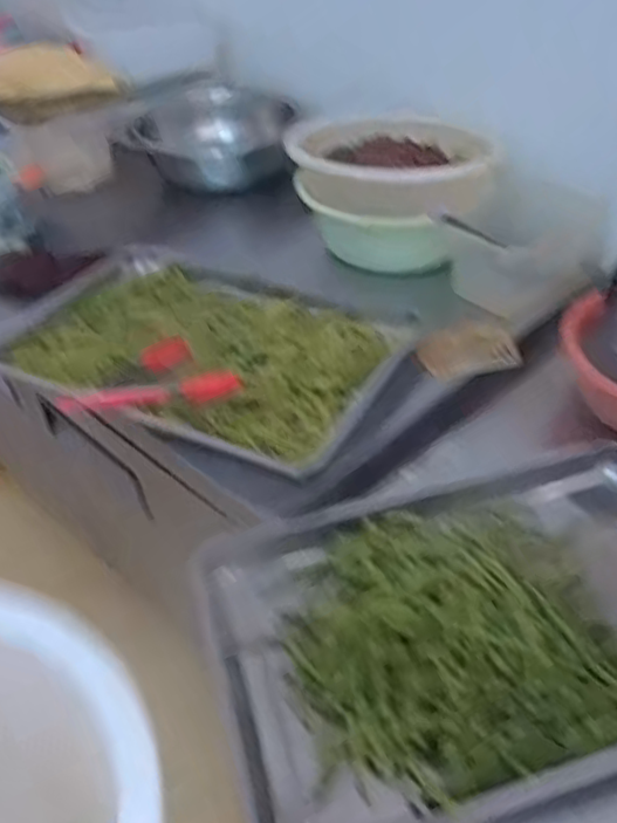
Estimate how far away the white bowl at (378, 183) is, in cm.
125.8
